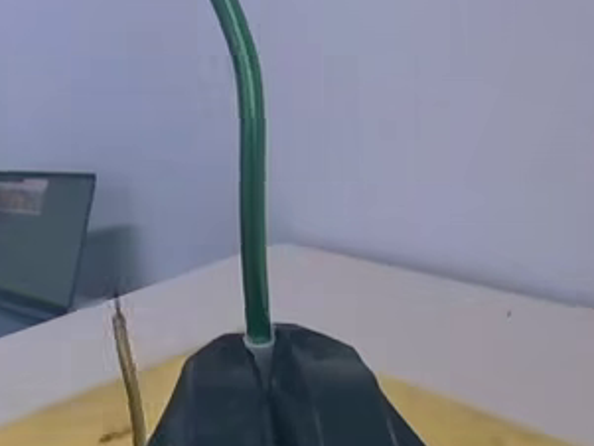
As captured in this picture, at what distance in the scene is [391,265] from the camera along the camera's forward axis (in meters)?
0.763

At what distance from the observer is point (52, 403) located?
0.524m

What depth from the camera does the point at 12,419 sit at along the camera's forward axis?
0.483 m

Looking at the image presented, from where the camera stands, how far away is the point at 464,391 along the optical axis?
0.500 metres

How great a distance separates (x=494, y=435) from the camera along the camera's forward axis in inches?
16.59

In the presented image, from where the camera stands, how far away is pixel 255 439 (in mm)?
71
